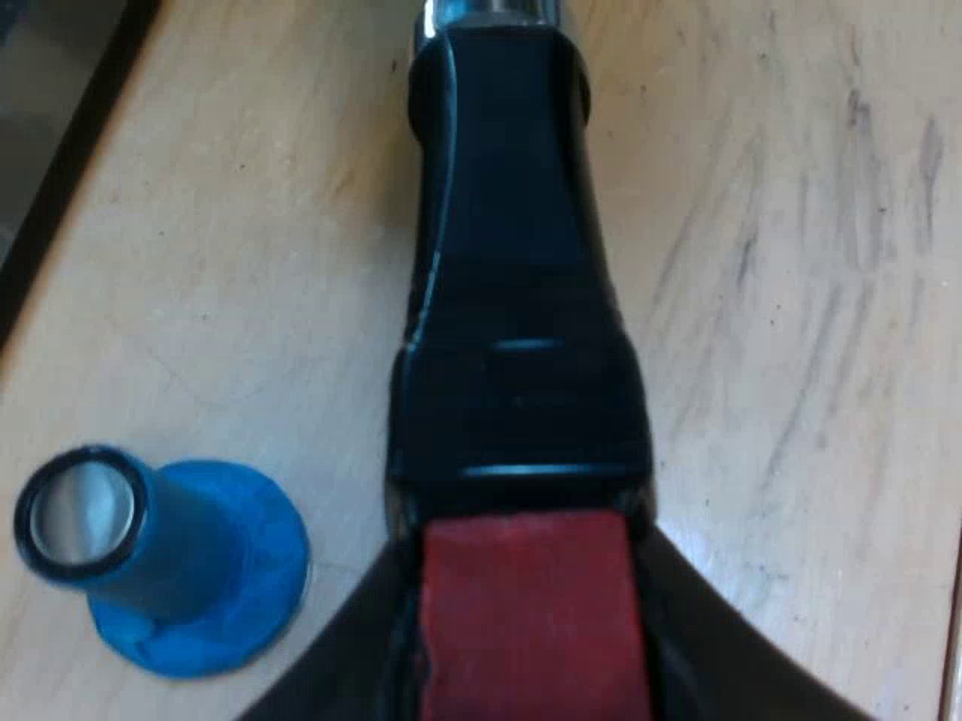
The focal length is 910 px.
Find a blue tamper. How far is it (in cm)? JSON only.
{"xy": [166, 564], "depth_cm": 17.0}
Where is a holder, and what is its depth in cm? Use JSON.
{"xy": [511, 301], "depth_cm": 9.9}
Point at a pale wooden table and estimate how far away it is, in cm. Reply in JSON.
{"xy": [797, 301], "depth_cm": 24.3}
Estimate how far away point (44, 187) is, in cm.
23.9
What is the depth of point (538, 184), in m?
0.109
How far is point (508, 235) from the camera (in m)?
0.105
